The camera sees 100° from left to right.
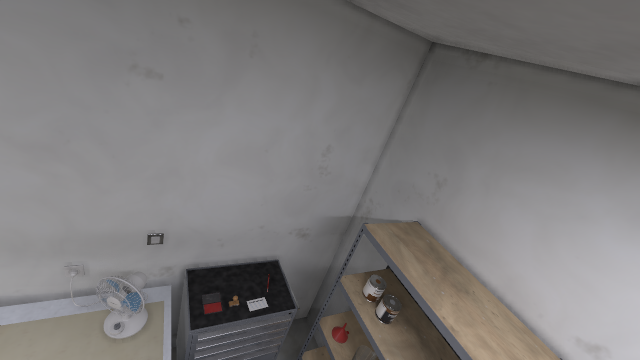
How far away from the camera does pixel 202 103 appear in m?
1.363

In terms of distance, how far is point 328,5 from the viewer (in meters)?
1.359

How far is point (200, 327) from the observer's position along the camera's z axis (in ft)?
5.169

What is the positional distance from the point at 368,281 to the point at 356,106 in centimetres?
108.6

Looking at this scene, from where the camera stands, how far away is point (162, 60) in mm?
1201

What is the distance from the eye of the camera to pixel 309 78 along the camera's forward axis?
4.993 feet

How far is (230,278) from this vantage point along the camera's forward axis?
1.924 m

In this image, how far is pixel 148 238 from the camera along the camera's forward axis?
163.6cm

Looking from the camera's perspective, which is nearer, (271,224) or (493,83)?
(493,83)

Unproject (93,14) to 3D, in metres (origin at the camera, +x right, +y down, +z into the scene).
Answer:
(-0.865, -0.632, 1.035)

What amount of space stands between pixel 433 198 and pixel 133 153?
1674 millimetres

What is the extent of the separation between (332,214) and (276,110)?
40.20 inches

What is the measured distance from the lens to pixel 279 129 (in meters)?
1.615

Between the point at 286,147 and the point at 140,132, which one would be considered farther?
the point at 286,147

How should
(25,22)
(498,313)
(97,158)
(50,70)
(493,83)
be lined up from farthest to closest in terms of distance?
1. (493,83)
2. (97,158)
3. (498,313)
4. (50,70)
5. (25,22)

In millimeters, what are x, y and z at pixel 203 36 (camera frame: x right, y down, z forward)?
(-522, -643, 1215)

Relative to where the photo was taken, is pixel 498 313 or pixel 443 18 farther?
pixel 498 313

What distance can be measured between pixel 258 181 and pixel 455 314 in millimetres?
1271

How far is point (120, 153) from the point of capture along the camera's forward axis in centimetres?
133.2

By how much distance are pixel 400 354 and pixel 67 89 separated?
1934 mm

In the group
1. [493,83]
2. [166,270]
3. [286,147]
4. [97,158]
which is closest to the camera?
[97,158]

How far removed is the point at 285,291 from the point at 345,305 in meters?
0.670

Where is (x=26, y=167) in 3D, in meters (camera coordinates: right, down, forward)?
(-1.307, -0.056, 1.206)
